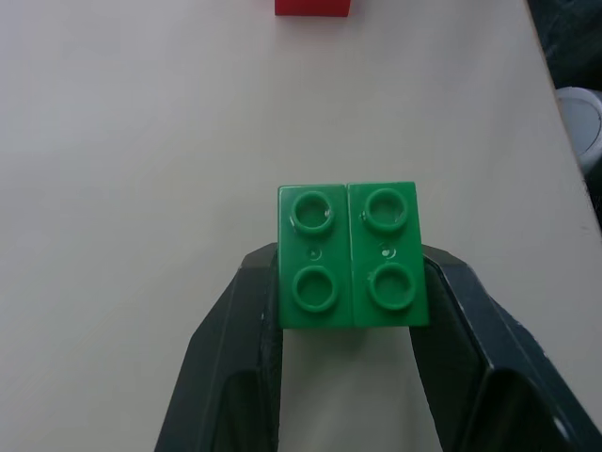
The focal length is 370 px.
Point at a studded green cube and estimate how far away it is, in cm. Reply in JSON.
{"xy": [350, 245], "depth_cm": 8.2}
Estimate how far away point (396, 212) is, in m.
0.084
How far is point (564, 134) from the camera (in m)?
0.135
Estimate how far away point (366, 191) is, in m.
0.084
